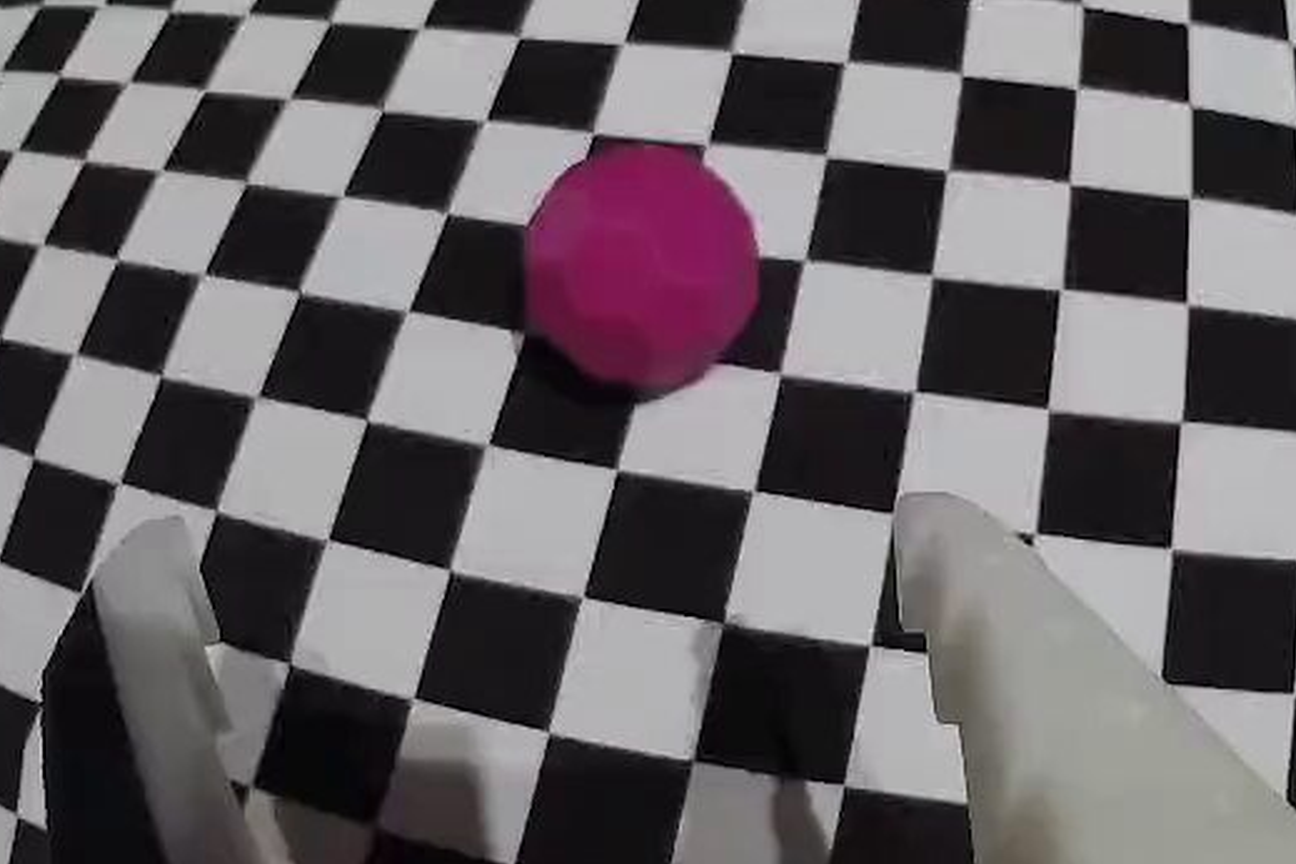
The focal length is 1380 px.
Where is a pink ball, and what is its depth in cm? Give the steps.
Location: (643, 240)
Endpoints: (549, 190), (730, 340)
Apparent size = sqrt((730 - 549)^2 + (340 - 190)^2) = 235 px
Physical size ≈ 3.3 cm
Distance from the camera = focal length * physical size / apparent size = 1380 * 3.3 / 235 = 19.4 cm
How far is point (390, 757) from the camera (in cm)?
17.3
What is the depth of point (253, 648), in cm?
18.2
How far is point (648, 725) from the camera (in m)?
0.174
